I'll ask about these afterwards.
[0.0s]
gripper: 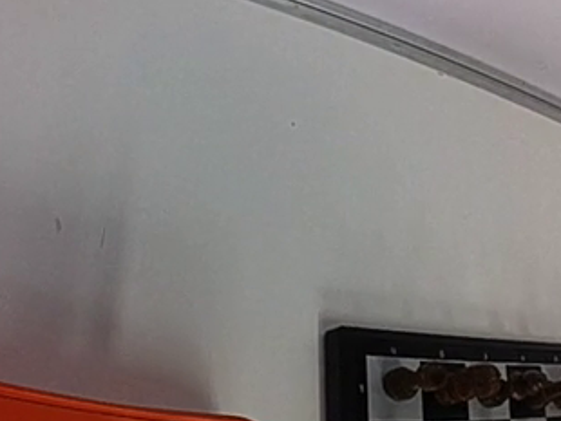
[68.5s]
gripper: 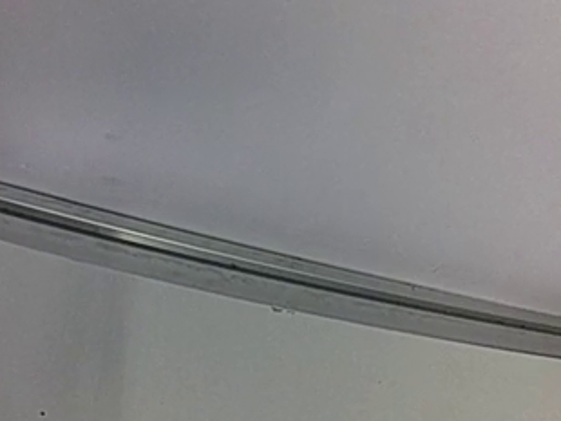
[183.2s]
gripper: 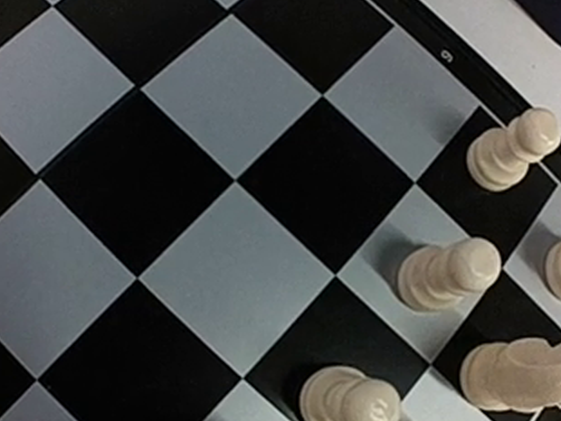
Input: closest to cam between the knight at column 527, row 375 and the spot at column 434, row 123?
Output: Pretty sure it's the knight at column 527, row 375.
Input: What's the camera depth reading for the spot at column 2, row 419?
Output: That's 118 mm.
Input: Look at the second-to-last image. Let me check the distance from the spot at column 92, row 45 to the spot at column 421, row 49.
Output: Straight line: 146 mm.
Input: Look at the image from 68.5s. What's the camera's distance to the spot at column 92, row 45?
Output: The camera is 257 mm from the spot at column 92, row 45.
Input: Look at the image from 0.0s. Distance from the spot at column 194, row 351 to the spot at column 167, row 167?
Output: Close to 92 mm.
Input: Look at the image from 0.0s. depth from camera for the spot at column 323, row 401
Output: Depth: 288 mm.
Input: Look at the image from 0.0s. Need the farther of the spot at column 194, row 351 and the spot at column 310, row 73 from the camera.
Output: The spot at column 310, row 73, I'd say.
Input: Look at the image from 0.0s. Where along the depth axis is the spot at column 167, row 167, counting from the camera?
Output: The spot at column 167, row 167 sits about 301 mm away.
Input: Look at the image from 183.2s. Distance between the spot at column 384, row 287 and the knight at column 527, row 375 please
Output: About 40 mm.
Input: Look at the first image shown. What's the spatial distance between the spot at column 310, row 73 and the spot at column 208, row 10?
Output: I'd say 73 mm.
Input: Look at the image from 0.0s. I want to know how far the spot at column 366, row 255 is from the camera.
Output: Roughly 335 mm.
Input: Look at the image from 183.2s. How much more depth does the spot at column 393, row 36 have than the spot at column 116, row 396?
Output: My estimate is 36 mm.
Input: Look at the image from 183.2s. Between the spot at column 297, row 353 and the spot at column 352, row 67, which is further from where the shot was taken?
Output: Looks like the spot at column 352, row 67.
